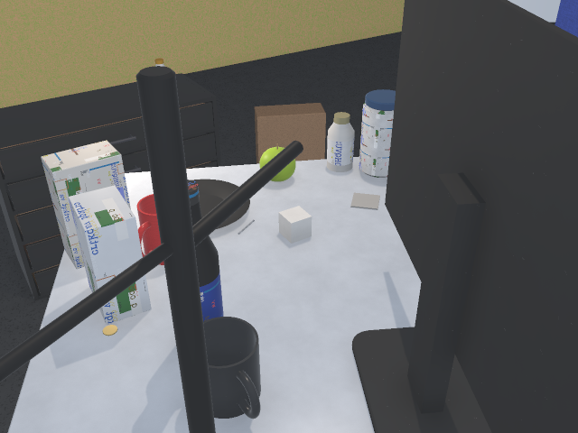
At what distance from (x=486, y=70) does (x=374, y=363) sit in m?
0.376

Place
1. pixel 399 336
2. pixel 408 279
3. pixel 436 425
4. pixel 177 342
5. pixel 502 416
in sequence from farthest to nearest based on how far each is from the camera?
pixel 408 279, pixel 399 336, pixel 436 425, pixel 502 416, pixel 177 342

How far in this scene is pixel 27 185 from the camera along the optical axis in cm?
198.2

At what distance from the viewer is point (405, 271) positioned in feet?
2.875

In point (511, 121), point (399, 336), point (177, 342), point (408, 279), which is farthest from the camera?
point (408, 279)

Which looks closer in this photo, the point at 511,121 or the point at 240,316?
the point at 511,121

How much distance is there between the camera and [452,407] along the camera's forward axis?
0.651 m

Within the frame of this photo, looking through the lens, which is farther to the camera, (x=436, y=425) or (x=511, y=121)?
(x=436, y=425)

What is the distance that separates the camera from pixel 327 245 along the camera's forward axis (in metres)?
0.933

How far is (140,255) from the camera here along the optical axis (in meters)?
0.755

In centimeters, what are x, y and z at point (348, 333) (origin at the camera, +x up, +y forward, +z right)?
(-15.3, 76.5, 7.8)

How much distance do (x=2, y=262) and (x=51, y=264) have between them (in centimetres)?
38.6

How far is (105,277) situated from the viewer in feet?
2.439

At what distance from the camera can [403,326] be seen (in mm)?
776

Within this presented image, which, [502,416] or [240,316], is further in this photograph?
[240,316]

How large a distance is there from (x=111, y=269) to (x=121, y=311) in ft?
0.236

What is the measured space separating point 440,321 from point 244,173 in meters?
0.644

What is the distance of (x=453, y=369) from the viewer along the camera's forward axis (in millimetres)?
698

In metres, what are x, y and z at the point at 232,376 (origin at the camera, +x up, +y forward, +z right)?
(-0.170, 0.619, -0.060)

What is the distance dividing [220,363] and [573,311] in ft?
1.452

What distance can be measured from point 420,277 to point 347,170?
0.472 m

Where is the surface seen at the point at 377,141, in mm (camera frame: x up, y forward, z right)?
(139, 1078, 164)

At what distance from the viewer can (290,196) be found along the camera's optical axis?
3.497ft
